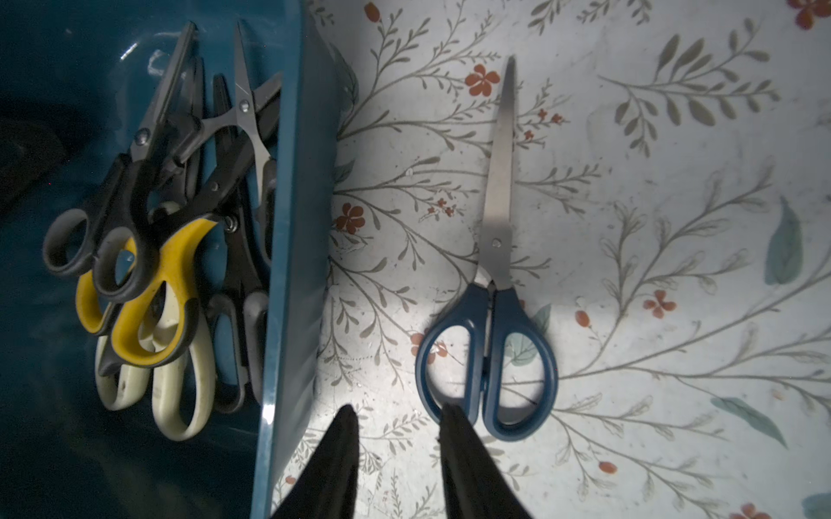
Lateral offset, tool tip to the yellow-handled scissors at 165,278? left 12.5 centimetres
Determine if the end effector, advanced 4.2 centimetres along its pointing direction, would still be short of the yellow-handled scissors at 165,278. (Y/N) Y
